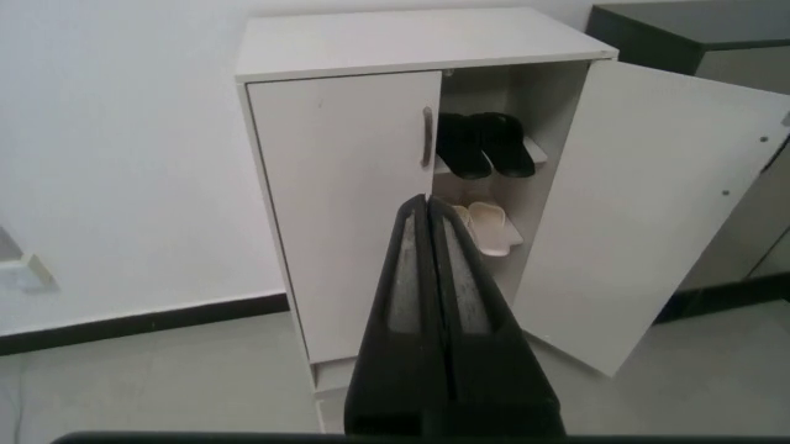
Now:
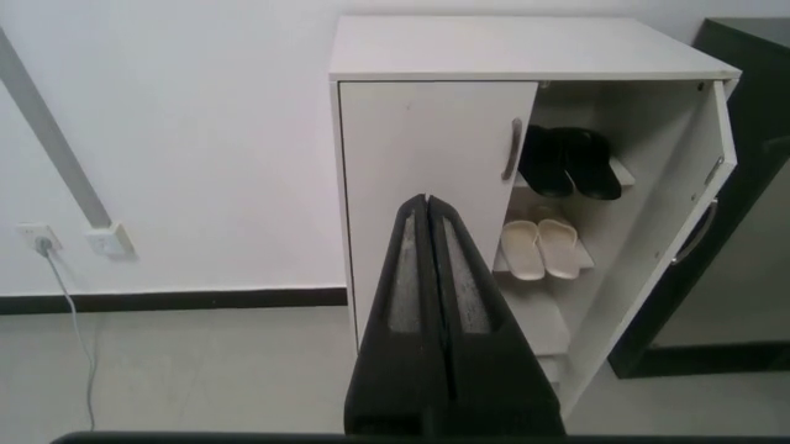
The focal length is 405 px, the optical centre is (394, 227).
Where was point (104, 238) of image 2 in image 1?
[16, 272]
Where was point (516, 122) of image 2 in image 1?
[427, 111]
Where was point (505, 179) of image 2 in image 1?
[424, 166]
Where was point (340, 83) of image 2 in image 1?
[247, 85]
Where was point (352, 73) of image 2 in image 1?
[258, 74]
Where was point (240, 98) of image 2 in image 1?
[152, 108]
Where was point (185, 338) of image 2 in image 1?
[125, 366]
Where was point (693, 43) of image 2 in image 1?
[585, 29]
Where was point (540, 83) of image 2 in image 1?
[443, 71]
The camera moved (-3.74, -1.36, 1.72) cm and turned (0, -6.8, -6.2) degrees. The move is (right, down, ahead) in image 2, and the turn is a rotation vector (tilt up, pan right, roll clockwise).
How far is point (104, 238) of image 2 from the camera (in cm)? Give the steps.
Same point in image 1: (16, 272)
Lens distortion: small
Corrected for the turn = (16, 272) rotated by (0, 6.8, 6.2) degrees = (95, 233)
Shift in x = 95 - 104 = -9 px, too small to triangulate
Estimated depth ≈ 104.4 cm
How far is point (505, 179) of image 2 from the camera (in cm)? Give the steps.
Same point in image 1: (424, 166)
Lens distortion: small
Corrected for the turn = (424, 166) rotated by (0, 6.8, 6.2) degrees = (479, 171)
Shift in x = 479 - 505 = -26 px
Pixels from centre = 479 - 394 = 85 px
Depth = (focal length · move right - pixels from centre · move ahead) / shift = (405 · (-3.74) - 85 · 1.72) / (-26) = (-1514.7 - 146.2) / (-26) = -1660.9 / (-26) = 63.9 cm
